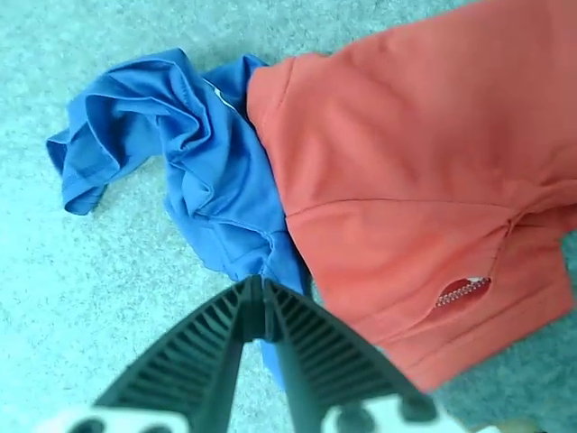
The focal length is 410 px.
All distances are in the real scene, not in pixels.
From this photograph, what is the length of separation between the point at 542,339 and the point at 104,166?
32.7 cm

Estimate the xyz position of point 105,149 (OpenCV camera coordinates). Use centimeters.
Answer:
(-13.8, -5.2, 31.0)

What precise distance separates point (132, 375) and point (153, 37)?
329mm

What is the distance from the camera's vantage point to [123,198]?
340 mm

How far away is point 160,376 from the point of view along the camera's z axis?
87 millimetres

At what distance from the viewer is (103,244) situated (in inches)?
13.48

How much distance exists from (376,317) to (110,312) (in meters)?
0.217

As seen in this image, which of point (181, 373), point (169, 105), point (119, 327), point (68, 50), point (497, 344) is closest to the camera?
point (181, 373)

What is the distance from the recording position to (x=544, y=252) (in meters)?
0.225

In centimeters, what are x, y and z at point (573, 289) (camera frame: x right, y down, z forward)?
(16.1, 4.0, 22.8)

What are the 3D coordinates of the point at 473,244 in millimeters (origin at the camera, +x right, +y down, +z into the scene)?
(105, 15, 229)

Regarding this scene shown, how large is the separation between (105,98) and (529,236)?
0.285 meters

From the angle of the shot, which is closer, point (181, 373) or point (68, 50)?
point (181, 373)

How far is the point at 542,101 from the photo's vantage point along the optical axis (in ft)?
0.763

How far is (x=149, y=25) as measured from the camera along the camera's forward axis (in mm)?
349

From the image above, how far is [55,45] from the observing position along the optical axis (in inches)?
15.22

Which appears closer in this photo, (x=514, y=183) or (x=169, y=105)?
(x=514, y=183)

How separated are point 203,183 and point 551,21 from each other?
0.228 meters

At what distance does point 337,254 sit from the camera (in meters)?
0.249

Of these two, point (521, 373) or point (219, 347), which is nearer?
point (219, 347)

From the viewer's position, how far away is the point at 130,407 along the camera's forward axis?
0.078 meters

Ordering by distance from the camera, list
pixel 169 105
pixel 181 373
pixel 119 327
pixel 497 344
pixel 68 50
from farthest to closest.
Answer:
1. pixel 68 50
2. pixel 119 327
3. pixel 169 105
4. pixel 497 344
5. pixel 181 373

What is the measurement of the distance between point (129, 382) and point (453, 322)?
0.198 meters
